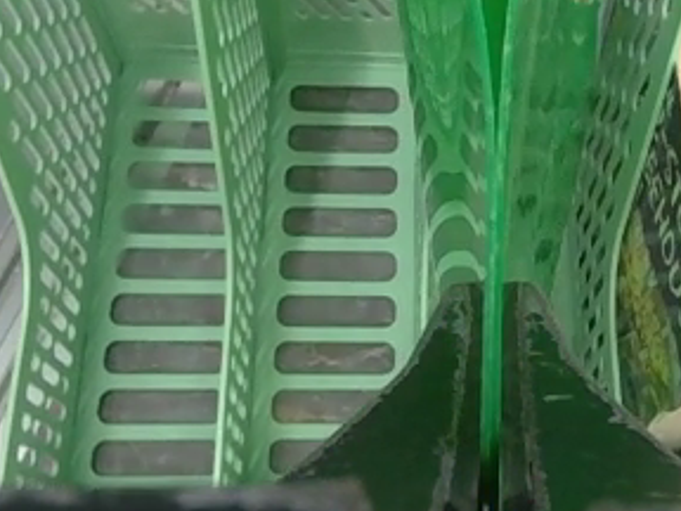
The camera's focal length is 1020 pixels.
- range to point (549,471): 8 centimeters
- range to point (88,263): 52 centimeters
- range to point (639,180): 39 centimeters
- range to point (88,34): 50 centimeters
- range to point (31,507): 4 centimeters
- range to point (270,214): 54 centimeters
